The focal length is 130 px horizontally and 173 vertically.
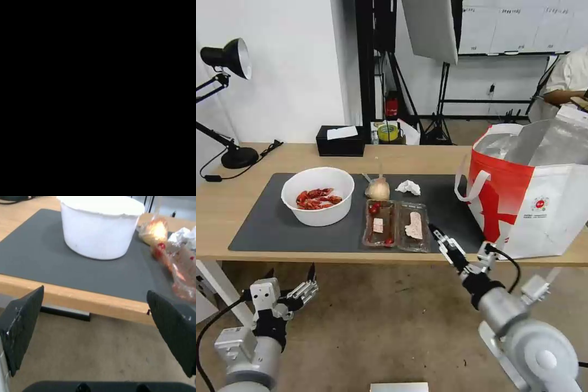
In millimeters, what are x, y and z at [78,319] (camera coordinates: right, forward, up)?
(-187, 1240, -177)

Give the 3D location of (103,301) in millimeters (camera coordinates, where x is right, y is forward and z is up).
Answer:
(9, 265, -10)

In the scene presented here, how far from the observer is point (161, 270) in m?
0.372

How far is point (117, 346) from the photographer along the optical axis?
1137mm

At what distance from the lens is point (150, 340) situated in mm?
1237

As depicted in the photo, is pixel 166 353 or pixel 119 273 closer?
pixel 119 273

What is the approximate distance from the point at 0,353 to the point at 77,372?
96.8cm

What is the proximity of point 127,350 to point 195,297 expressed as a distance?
910mm

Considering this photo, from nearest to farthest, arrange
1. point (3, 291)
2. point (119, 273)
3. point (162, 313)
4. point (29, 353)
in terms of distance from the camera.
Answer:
point (162, 313) → point (3, 291) → point (119, 273) → point (29, 353)

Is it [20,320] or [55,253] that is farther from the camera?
[55,253]

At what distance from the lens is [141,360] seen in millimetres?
1096

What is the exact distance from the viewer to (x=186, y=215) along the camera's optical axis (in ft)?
9.324

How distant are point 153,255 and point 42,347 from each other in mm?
931

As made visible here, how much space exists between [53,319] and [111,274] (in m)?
0.994

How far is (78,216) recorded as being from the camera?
28.9 cm

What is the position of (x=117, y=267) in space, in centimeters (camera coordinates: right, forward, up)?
(4.8, 34.6, 5.0)

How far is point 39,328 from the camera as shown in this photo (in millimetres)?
1108

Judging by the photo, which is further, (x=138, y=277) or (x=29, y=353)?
(x=29, y=353)

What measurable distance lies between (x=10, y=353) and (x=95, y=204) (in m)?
0.473

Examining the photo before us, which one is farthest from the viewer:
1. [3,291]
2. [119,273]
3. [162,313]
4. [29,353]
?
[29,353]

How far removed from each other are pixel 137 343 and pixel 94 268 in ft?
3.292

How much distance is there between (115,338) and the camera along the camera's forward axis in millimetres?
1184

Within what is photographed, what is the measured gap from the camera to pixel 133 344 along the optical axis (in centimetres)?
117.7
